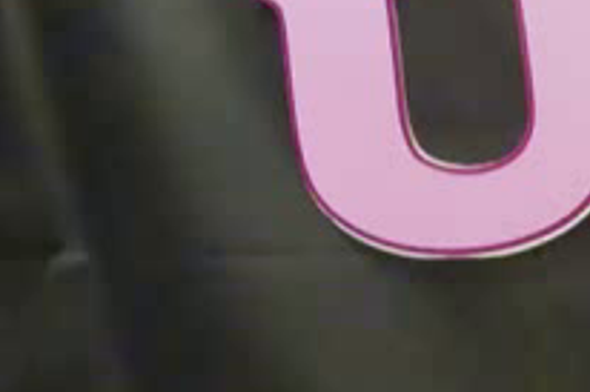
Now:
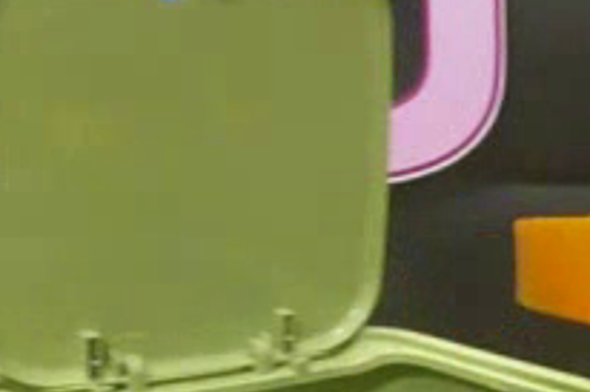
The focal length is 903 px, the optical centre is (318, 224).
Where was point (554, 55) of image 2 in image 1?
out of view
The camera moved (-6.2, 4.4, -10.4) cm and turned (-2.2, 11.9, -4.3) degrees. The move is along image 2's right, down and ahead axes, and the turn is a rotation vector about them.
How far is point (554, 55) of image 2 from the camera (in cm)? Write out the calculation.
In image 1: out of view, so can't triangulate
Depth ≈ 72.5 cm
